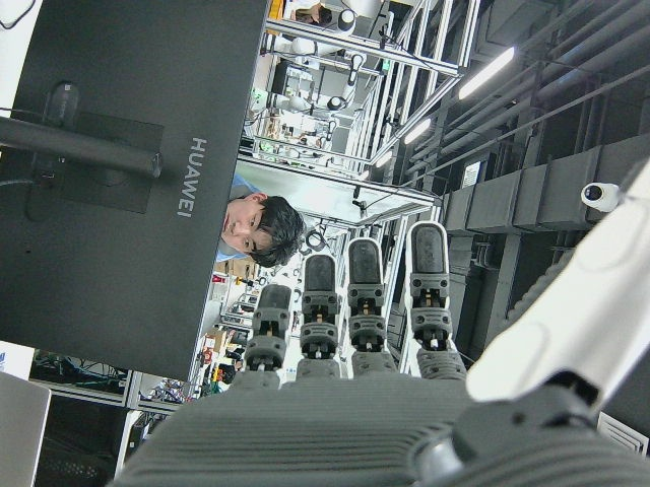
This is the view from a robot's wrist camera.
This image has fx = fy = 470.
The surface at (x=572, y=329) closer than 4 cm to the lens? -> No
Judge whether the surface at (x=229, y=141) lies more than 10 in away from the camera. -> Yes
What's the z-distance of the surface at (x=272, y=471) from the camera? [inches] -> 4
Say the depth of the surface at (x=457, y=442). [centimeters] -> 8
